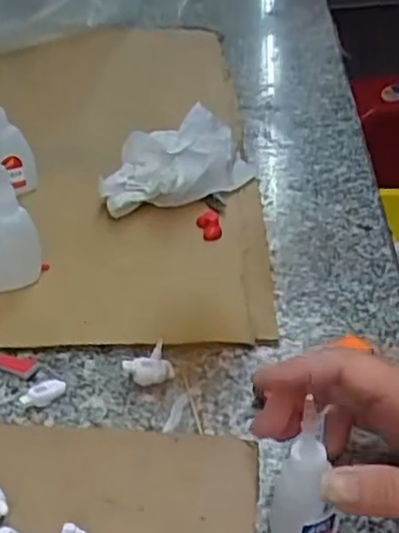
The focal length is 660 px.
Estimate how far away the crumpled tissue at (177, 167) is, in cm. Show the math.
Opposite edges: (101, 197), (232, 136)
True span ~ 13.0 cm
Apparent span = sqrt((232 - 101)**2 + (197 - 136)**2) = 145 px
Depth = focal length * true span / apparent span = 660 * 13.0 / 145 = 59.2 cm
